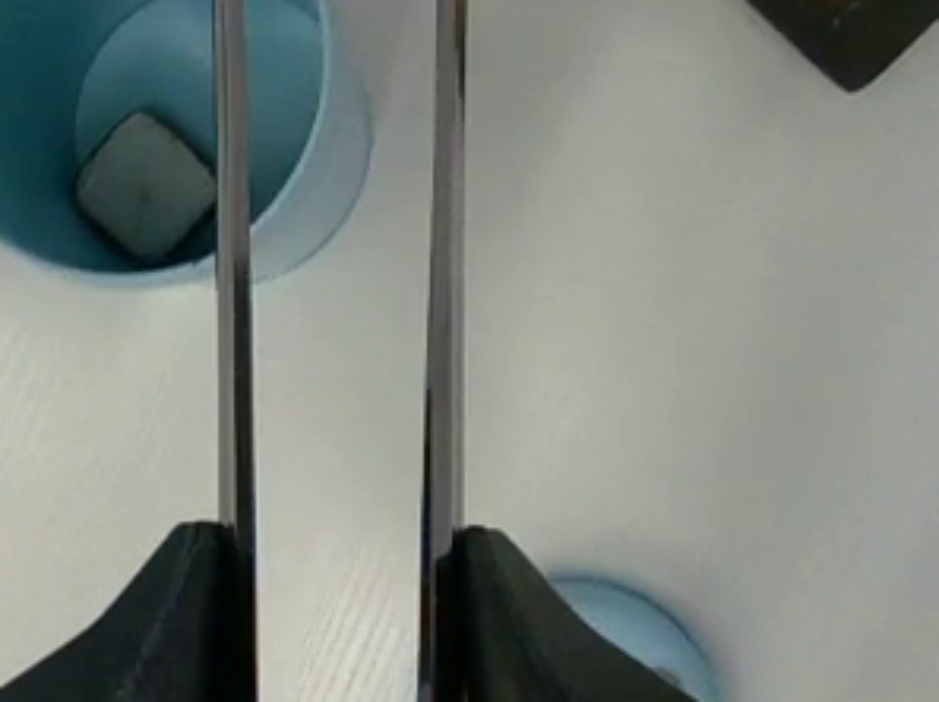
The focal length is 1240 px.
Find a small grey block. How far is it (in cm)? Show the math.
Location: (143, 181)
Endpoints: (101, 147), (191, 231)
Size in the image = √((191 − 101)² + (231 − 147)²) = 123 px
Real size ≈ 4.1 cm
Depth = focal length × real size / size in the image = 1240 × 4.1 / 123 = 41.3 cm
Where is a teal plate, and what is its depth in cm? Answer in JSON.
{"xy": [852, 45], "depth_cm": 40.3}
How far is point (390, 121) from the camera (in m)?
0.43
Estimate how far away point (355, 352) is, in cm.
44.3
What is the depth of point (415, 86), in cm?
43.4
